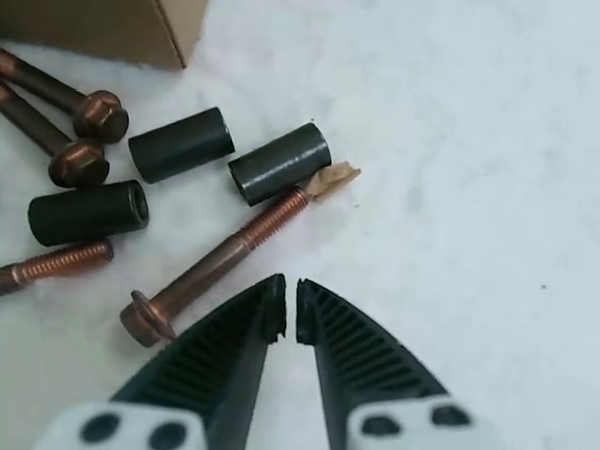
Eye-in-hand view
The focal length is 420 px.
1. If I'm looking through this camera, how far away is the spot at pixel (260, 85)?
17.6 centimeters
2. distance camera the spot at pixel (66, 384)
14.6 centimeters
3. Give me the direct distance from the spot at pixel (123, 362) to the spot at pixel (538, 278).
15.8 centimeters
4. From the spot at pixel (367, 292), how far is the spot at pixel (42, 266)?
11.5 centimeters
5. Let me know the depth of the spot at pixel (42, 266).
14.6 centimeters
